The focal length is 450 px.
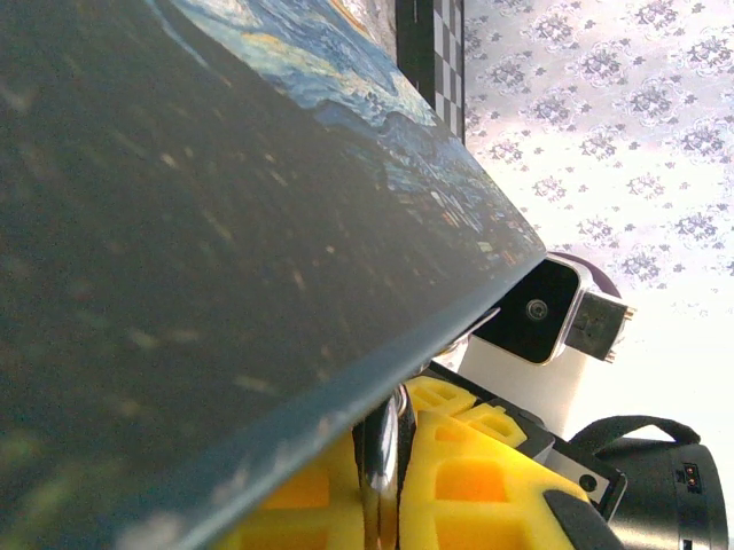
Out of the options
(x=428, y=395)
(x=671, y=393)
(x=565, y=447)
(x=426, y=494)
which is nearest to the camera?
(x=426, y=494)

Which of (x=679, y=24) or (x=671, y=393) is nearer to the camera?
(x=679, y=24)

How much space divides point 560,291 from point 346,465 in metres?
0.13

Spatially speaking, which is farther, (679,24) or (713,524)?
(679,24)

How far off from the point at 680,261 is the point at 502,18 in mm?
442

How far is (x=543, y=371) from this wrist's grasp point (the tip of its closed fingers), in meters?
0.12

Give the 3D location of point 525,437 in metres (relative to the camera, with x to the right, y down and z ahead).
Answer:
(0.050, 0.053, 0.146)

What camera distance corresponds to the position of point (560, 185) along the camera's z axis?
674 millimetres

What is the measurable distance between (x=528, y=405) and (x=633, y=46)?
0.64m

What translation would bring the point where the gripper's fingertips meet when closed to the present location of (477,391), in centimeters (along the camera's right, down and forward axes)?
(4.0, 1.0, 8.3)

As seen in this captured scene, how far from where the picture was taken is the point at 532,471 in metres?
0.07

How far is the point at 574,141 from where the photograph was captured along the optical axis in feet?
2.17

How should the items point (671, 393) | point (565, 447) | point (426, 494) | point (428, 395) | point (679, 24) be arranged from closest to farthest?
point (426, 494) < point (428, 395) < point (565, 447) < point (679, 24) < point (671, 393)

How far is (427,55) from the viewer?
46.0 centimetres

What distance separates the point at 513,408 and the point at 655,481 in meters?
0.10

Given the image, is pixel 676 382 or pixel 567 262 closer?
pixel 567 262

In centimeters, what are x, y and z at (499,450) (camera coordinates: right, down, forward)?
(2.1, 2.9, 7.3)

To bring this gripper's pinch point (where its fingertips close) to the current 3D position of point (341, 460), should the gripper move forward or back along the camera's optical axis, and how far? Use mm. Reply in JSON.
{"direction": "back", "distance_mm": 21}

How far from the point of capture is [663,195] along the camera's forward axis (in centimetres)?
62.8

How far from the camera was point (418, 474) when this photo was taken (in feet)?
0.22

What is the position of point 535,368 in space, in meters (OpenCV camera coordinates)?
(0.068, 0.039, 0.188)

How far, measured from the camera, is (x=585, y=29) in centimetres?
63.8

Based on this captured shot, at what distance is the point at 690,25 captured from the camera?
59.4 centimetres

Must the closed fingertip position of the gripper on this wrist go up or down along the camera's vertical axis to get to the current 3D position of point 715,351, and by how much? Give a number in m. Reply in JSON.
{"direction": "down", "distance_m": 0.071}

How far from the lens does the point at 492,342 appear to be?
0.19 meters

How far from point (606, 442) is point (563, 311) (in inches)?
3.94

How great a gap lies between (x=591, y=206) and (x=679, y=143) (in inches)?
5.40
